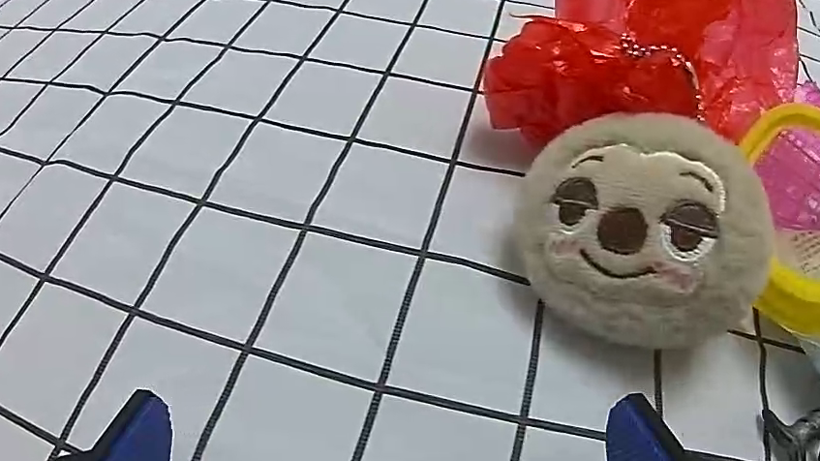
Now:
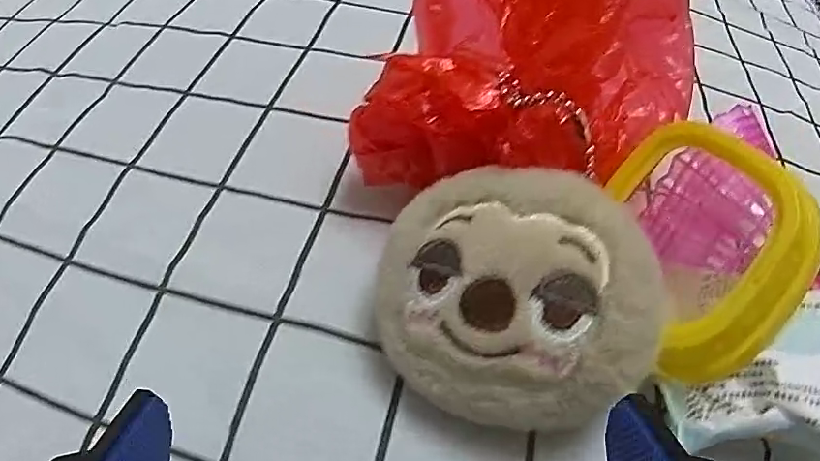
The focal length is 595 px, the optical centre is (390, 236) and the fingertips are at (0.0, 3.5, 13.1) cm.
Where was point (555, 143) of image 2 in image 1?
[670, 88]
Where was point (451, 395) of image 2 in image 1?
[592, 316]
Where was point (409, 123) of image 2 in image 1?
[539, 65]
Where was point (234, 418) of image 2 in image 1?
[390, 342]
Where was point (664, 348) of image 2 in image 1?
[772, 280]
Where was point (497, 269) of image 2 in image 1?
[629, 199]
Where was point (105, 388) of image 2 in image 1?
[252, 318]
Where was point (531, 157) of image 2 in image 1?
[650, 100]
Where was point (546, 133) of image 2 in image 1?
[661, 78]
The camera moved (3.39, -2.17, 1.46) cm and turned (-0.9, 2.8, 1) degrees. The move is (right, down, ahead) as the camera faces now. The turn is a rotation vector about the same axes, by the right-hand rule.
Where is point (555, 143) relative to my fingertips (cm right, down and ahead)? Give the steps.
In image 1: (670, 88)
Lens distortion: too large to triangulate
Estimated depth ≈ 14.2 cm
Right of the camera ≈ 4.1 cm
Down from the camera ≈ -2.3 cm
Offset = (right, down, depth) - fingertips = (4.1, -2.3, 14.2) - (0.0, 3.5, 13.1) = (4.1, -5.8, 1.1) cm
Between the fingers? no
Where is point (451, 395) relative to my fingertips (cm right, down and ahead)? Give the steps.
In image 1: (592, 316)
Lens distortion: too large to triangulate
Estimated depth ≈ 13.8 cm
Right of the camera = (x - centre x) · depth / focal length = (451 - 390) · 13.8 / 595 = 1.4 cm
Down from the camera = (y - centre y) · depth / focal length = (395 - 236) · 13.8 / 595 = 3.7 cm
Offset = (right, down, depth) - fingertips = (1.4, 3.7, 13.8) - (0.0, 3.5, 13.1) = (1.4, 0.2, 0.7) cm
Between the fingers? maybe
